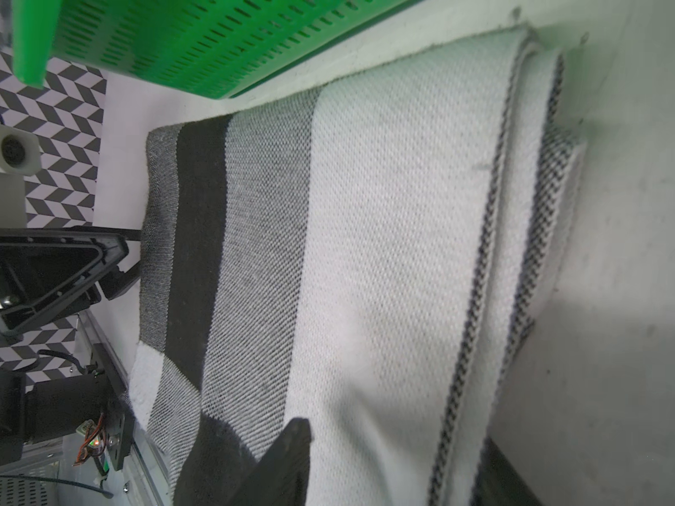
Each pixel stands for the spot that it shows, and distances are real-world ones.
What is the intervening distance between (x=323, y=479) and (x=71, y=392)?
0.41m

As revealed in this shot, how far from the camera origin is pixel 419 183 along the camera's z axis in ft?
0.27

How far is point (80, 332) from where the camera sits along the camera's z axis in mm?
480

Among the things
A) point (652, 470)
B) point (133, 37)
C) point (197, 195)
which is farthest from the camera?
point (197, 195)

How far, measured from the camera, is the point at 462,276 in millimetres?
74

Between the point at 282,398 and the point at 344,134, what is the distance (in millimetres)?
105

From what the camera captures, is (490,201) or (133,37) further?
(133,37)

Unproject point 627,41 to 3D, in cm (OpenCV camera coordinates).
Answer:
(8.1, -5.5, 7.6)

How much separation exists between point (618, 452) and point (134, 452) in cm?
40.6

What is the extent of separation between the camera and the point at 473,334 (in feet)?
0.24

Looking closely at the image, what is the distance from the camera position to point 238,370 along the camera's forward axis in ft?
0.49

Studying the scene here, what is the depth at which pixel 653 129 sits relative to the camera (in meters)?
0.07

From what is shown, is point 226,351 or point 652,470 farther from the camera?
point 226,351

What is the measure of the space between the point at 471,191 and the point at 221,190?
0.457 ft

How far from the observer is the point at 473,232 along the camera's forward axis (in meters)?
0.07

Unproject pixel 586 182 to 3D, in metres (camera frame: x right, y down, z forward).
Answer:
(0.073, -0.019, 0.080)

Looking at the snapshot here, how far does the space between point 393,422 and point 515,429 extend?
4.0 centimetres

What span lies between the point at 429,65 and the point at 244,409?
15.8cm

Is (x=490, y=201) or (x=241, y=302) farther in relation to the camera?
(x=241, y=302)

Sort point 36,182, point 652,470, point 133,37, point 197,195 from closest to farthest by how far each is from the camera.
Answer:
1. point 652,470
2. point 133,37
3. point 197,195
4. point 36,182

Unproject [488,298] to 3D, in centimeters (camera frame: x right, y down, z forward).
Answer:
(3.9, 1.1, 7.1)

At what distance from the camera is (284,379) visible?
0.412 ft

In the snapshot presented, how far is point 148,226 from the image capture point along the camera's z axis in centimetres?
23.8
